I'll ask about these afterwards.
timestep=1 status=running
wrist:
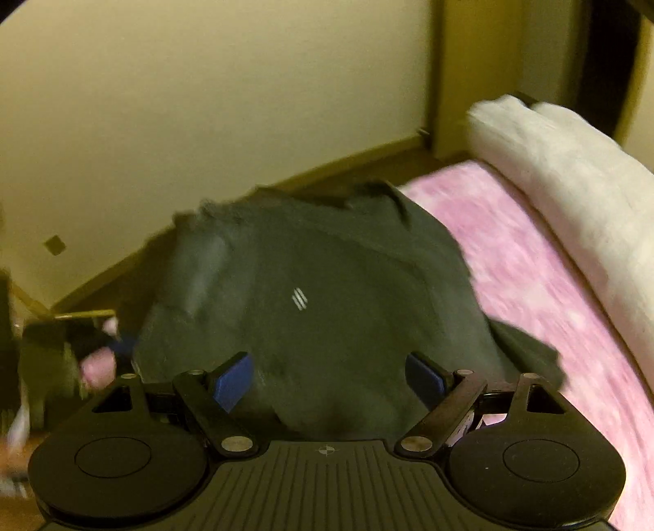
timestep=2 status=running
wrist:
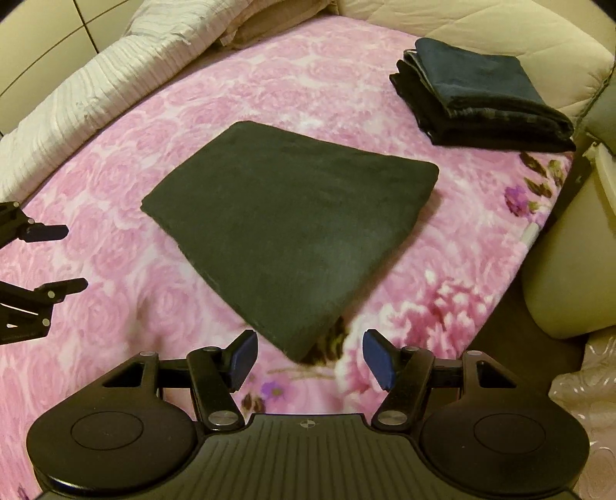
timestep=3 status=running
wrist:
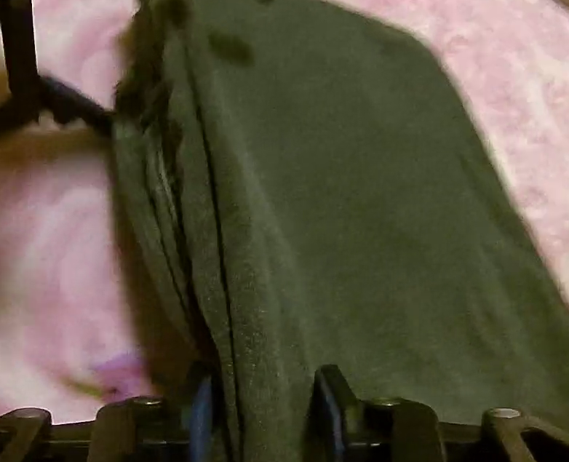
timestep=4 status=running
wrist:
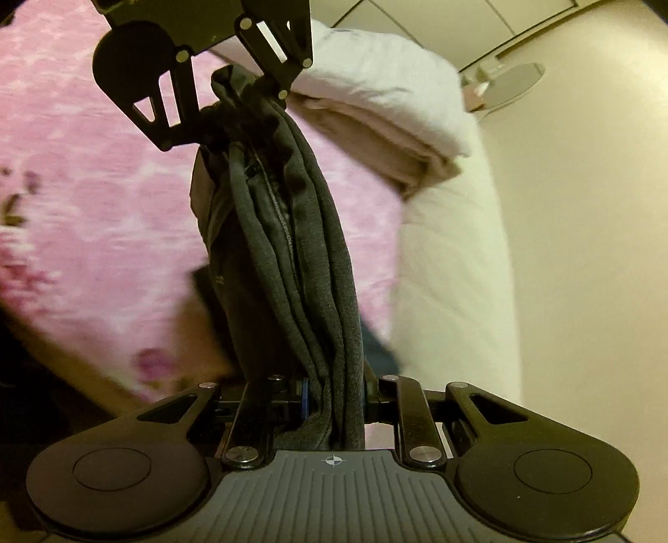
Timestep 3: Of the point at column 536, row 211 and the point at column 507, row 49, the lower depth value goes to the point at column 536, row 211.
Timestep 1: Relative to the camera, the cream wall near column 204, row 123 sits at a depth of 40 inches.
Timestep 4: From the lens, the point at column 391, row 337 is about 27 inches away.
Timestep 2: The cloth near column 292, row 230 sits 12 inches from the camera.
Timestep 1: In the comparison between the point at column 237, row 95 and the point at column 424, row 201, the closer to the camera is the point at column 424, row 201.
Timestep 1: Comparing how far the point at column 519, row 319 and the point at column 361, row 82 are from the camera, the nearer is the point at column 519, row 319.
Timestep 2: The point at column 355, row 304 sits 11 inches from the camera.
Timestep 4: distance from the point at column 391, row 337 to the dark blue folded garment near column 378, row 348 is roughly 7 inches
